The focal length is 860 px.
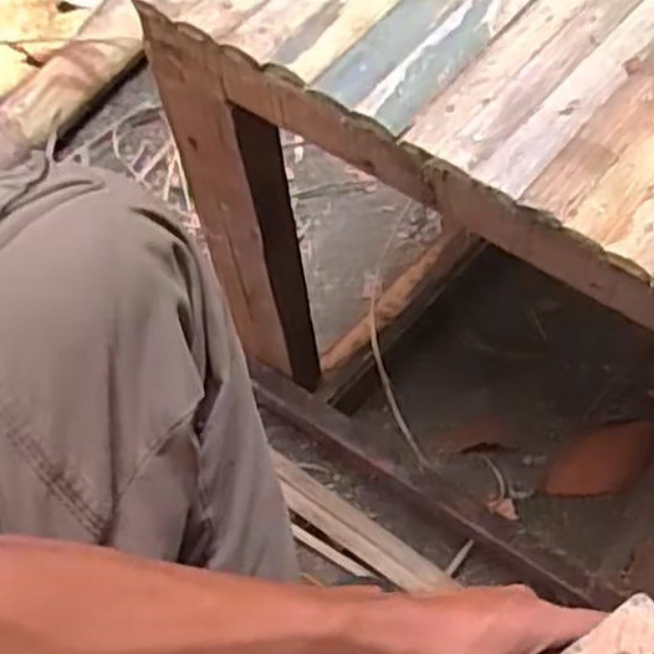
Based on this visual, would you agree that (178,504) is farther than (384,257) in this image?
No

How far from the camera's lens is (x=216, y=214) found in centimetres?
66.1

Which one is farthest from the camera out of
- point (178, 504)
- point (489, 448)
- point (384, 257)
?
point (384, 257)

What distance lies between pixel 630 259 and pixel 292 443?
49.5cm

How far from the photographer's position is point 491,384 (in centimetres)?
88.8

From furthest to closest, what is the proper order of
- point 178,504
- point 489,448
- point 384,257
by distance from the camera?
point 384,257 → point 489,448 → point 178,504

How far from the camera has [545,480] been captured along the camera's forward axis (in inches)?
32.45

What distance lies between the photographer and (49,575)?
13.69 inches

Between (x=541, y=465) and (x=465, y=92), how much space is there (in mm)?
449

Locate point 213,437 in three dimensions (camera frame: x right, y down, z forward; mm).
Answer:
(-57, 59, 459)

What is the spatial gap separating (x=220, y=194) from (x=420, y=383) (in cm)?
33.8

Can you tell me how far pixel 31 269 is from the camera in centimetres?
38.2

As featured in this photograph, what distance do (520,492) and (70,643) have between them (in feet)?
1.82

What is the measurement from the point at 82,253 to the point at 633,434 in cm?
62.4

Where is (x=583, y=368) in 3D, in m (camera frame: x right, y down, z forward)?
(0.268, 0.044, 0.877)

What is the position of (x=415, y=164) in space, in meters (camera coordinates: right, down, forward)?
(0.050, -0.084, 0.482)

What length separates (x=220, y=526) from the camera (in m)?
0.49

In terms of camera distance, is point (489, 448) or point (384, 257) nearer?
point (489, 448)

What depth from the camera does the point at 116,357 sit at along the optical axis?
1.268 ft

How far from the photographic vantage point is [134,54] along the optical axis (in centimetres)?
114.9

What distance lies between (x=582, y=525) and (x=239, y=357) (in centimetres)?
46.8

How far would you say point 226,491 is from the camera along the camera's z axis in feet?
1.58
